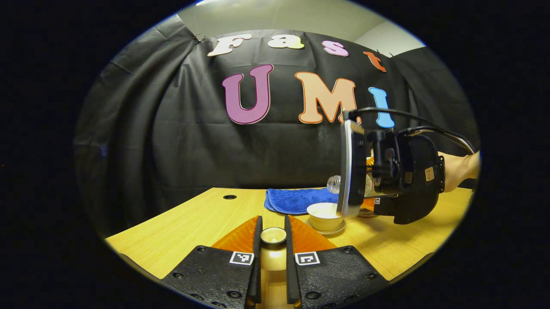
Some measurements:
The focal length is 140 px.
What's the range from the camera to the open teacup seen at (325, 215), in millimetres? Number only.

224

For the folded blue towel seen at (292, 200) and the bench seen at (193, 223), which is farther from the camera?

folded blue towel

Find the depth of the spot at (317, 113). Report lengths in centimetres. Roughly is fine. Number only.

58

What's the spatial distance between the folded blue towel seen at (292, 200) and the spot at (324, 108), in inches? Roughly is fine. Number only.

19

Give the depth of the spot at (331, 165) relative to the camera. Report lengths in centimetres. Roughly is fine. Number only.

61

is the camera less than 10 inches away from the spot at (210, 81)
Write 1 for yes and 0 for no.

0

